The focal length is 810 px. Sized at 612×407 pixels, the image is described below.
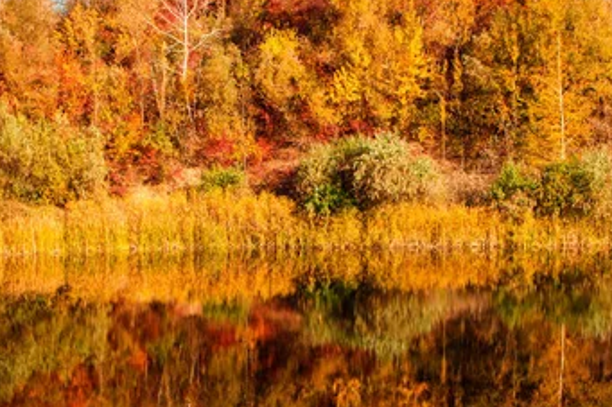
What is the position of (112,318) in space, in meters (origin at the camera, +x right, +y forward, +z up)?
(-3.74, 15.62, -2.22)

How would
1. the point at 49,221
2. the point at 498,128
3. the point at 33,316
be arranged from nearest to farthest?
the point at 33,316
the point at 49,221
the point at 498,128

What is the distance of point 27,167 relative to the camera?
1057 inches

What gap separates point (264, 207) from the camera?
2758 cm

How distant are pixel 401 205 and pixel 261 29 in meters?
17.7

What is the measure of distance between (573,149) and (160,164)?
16842 mm

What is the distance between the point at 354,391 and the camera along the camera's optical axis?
10358 mm

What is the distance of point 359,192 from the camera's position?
89.1ft

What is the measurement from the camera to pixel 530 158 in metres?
30.4

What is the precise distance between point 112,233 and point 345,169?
7986 millimetres

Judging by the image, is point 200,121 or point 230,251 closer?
point 230,251

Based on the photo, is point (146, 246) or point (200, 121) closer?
point (146, 246)

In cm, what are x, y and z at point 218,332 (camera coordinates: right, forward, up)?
(-156, 1433, -229)

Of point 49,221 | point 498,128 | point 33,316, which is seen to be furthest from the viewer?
point 498,128

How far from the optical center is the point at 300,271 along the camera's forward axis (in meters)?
22.1

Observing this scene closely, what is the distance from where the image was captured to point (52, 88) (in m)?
37.1

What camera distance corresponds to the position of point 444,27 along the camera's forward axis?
123ft

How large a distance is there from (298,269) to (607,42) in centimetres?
1698

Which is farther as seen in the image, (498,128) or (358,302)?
(498,128)

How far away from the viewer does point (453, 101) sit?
118 feet

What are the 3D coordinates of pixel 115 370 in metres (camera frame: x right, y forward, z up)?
(-2.78, 11.79, -2.44)

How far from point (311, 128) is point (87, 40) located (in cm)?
1163

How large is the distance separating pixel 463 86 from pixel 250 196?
40.6ft
